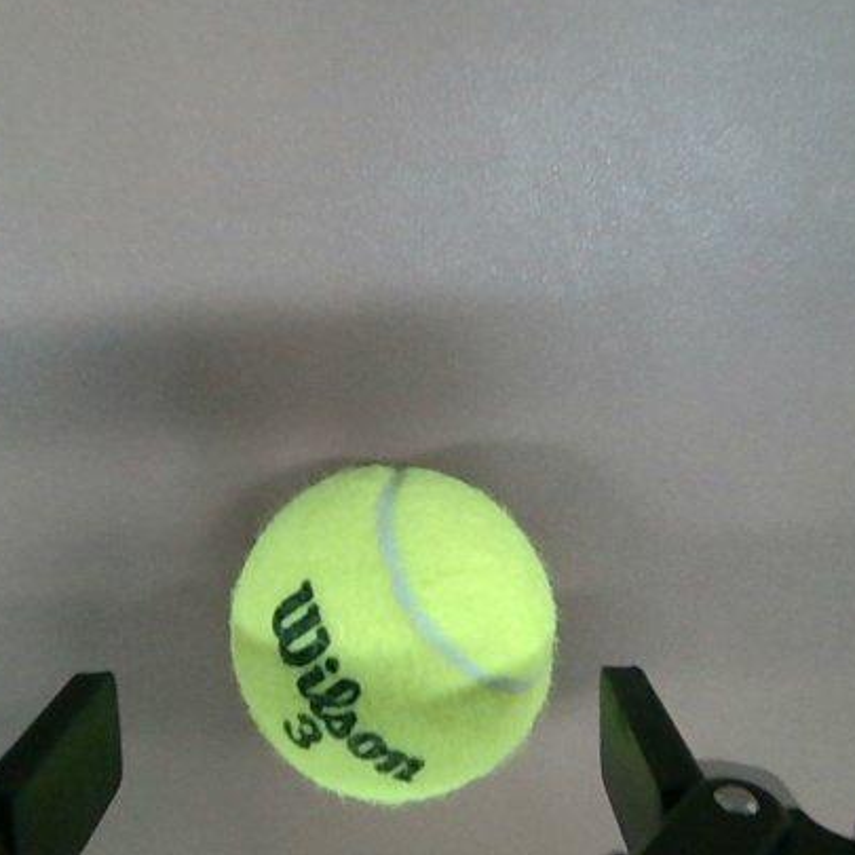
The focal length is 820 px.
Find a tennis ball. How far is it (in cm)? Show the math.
Pixel: (393, 600)
Endpoints: (393, 467), (393, 803)
Size in the image = 803 - 467 = 336 px
True size ≈ 6.2 cm
Distance = focal length * true size / size in the image = 820 * 6.2 / 336 = 15.1 cm
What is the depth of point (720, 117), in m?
0.18
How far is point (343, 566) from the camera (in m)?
0.15
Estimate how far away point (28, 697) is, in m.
0.21
